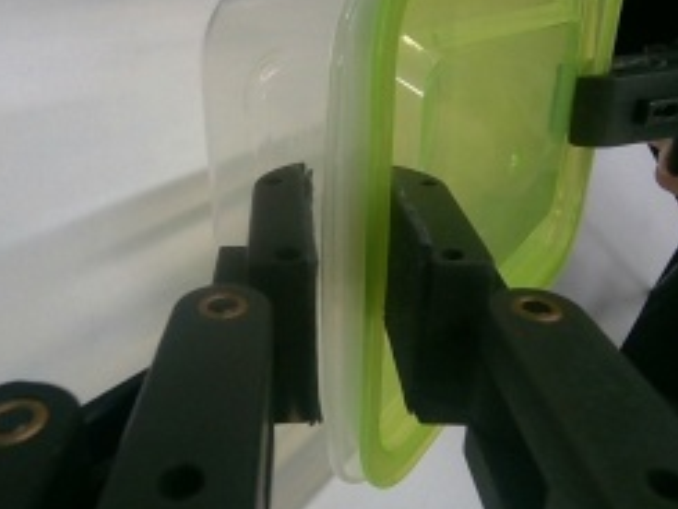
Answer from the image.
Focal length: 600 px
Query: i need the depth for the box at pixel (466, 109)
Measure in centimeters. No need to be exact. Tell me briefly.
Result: The range from the camera to the box at pixel (466, 109) is 19 cm.
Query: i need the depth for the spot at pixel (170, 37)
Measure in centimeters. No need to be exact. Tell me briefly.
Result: The range from the camera to the spot at pixel (170, 37) is 20 cm.
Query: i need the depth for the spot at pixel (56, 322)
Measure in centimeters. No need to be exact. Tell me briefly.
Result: The range from the camera to the spot at pixel (56, 322) is 15 cm.
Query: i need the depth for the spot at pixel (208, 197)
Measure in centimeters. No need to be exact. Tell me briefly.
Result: The range from the camera to the spot at pixel (208, 197) is 19 cm.
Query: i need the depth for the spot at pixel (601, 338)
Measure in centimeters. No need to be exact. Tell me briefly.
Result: The range from the camera to the spot at pixel (601, 338) is 7 cm.
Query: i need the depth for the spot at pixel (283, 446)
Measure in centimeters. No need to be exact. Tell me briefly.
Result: The range from the camera to the spot at pixel (283, 446) is 19 cm.
